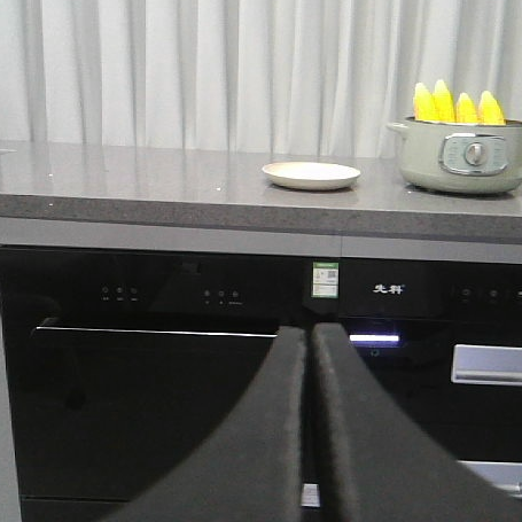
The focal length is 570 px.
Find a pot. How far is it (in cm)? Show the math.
Position in the image: (459, 157)
Edge pixels: (464, 192), (466, 123)
Apparent span = √((466 − 464)² + (192 − 123)²) = 69 px
Actual span ≈ 12.4 cm
Depth = focal length × actual span / apparent span = 570 × 12.4 / 69 = 102.4 cm
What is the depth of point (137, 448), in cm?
105.3
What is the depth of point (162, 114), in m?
1.53
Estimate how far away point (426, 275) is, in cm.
98.1
